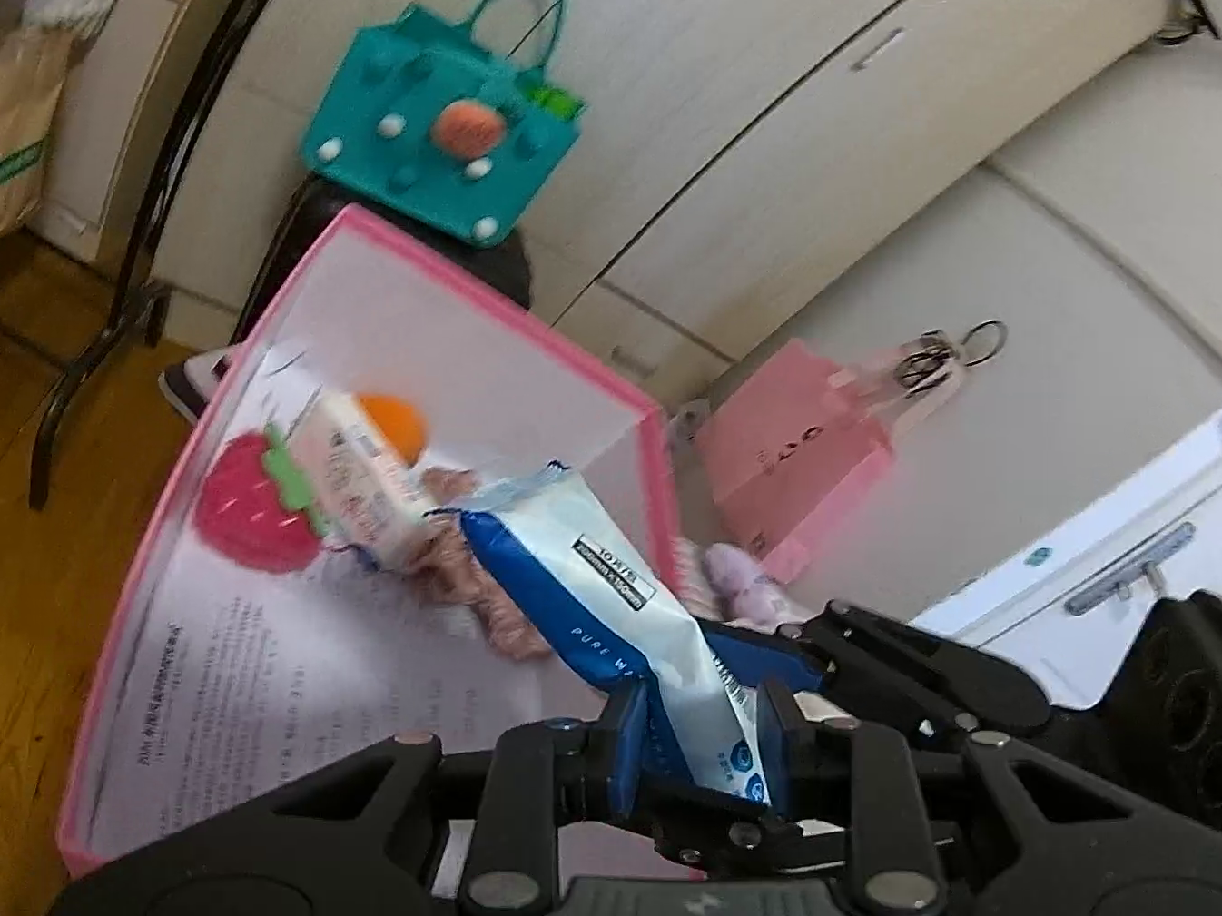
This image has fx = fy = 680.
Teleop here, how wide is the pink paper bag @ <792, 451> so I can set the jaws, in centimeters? Close to 28 centimeters.
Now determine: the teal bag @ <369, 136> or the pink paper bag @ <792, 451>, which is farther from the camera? Farther: the pink paper bag
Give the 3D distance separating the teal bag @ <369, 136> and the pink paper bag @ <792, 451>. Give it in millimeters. Close to 729 millimeters.
